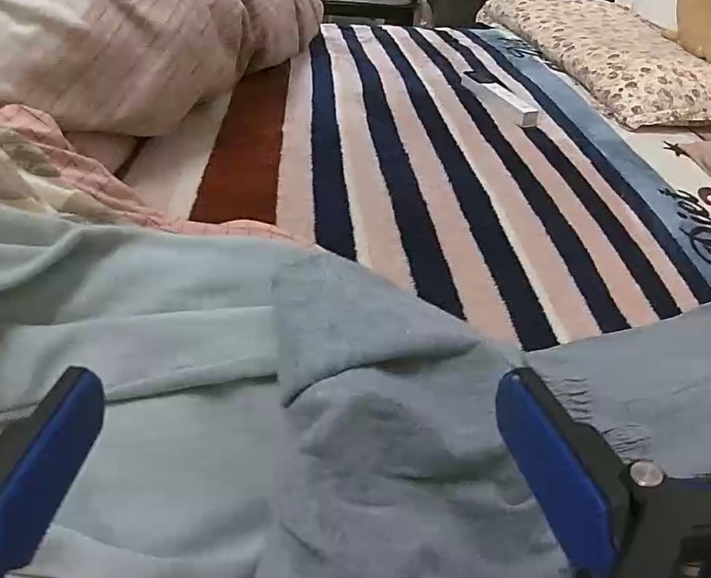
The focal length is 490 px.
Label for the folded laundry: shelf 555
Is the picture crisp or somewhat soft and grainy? The picture is somewhat soft and grainy.
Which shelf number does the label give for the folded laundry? Shelf 555
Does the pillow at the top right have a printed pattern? Yes, it does.
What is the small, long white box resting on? The white box is resting on the striped blanket.
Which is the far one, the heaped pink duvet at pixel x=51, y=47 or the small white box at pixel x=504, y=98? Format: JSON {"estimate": "small white box"}
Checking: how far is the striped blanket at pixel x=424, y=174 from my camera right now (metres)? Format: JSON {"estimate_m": 0.489}
